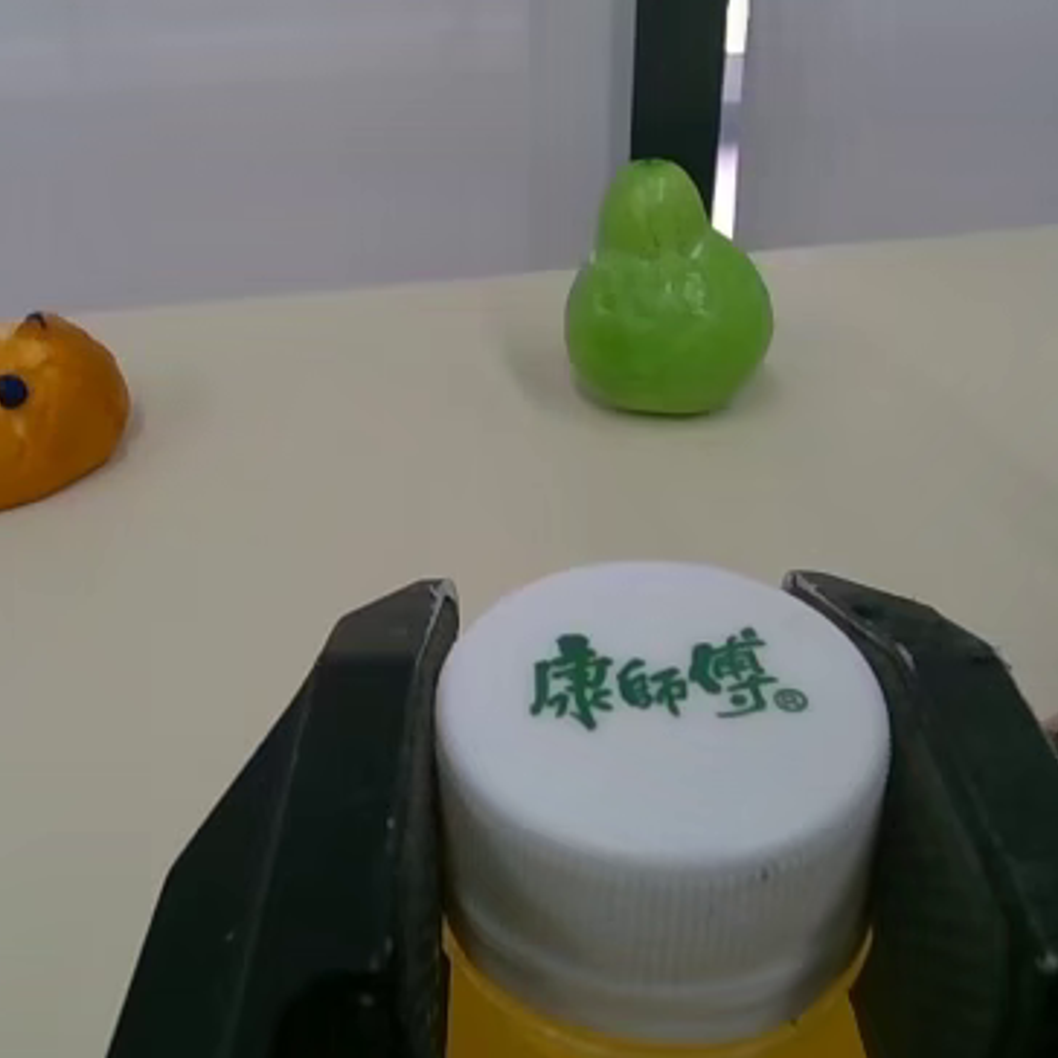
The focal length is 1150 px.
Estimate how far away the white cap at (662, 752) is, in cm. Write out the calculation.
Real size ≈ 3.3 cm
Edge pixels: (662, 565), (662, 1042)
Size in pixels = 1042 - 565 = 477 px
Distance from the camera = focal length × real size / size in pixels = 1150 × 3.3 / 477 = 8.0 cm
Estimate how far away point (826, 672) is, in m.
0.078
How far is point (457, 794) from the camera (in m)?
0.073
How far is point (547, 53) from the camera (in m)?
0.643
